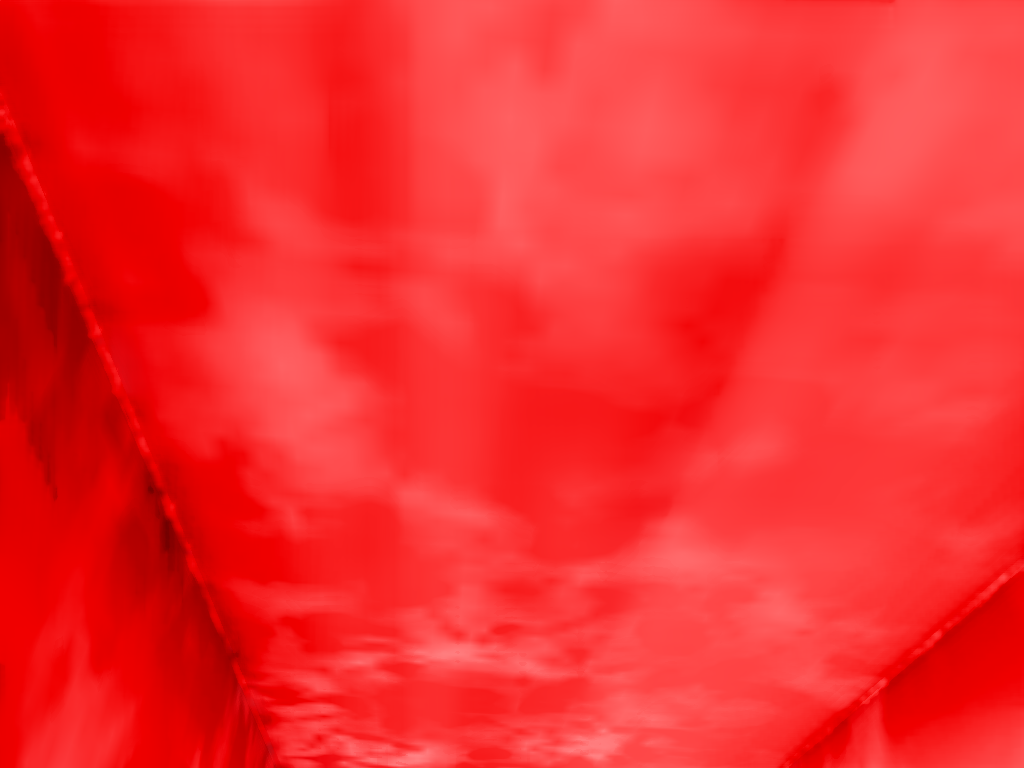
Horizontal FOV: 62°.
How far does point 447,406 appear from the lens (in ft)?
0.587

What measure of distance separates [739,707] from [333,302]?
9.30 inches

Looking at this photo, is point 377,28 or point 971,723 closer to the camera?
point 377,28

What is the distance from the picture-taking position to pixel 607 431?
0.605 ft

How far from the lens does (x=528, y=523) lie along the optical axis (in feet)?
0.705

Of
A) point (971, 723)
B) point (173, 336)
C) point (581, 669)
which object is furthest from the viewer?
point (581, 669)

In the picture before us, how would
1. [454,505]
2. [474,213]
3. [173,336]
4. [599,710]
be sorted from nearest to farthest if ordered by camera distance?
[474,213] → [173,336] → [454,505] → [599,710]

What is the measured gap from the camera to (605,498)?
0.205m

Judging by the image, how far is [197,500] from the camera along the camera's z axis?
0.689 feet

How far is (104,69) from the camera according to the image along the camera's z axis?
121mm

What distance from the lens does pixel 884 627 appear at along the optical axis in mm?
258

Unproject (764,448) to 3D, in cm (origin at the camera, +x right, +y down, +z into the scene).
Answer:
(5.5, 1.4, 18.8)

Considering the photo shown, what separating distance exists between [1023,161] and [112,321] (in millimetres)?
157

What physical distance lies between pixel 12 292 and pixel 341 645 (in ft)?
0.577

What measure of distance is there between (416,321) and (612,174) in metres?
0.047

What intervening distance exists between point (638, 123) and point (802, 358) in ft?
0.208

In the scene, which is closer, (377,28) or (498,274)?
(377,28)

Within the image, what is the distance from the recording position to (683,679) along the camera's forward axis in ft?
0.963

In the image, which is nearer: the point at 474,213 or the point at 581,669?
the point at 474,213

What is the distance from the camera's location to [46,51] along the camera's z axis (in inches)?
4.68

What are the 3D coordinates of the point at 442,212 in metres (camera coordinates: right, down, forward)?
(-0.011, -0.028, 0.139)

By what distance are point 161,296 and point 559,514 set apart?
0.345 feet

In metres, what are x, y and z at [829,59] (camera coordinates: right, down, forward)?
(0.043, -0.044, 0.117)
